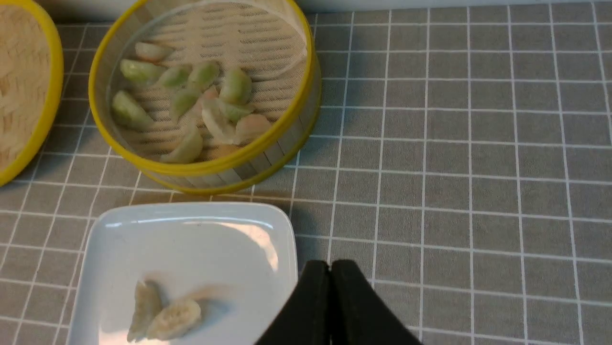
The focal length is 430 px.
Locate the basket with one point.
(205,167)
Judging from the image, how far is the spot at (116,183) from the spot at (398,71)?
0.369 metres.
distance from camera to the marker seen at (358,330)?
Marker not found.
